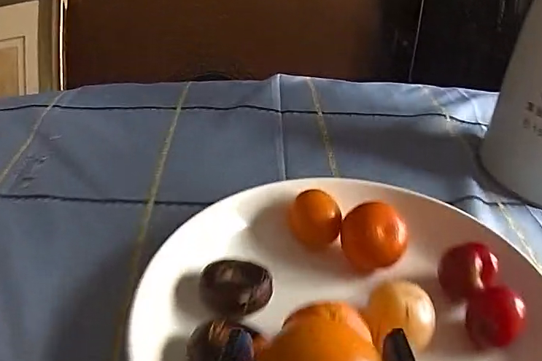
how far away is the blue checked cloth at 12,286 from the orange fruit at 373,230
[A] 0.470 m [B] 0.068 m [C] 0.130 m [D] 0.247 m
[D]
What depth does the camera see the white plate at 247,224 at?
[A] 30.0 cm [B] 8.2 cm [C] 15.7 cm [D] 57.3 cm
[A]
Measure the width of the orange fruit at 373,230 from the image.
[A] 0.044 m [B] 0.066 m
[A]
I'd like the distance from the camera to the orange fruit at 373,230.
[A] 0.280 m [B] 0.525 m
[A]
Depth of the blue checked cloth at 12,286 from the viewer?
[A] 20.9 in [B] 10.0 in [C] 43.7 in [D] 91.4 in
[B]
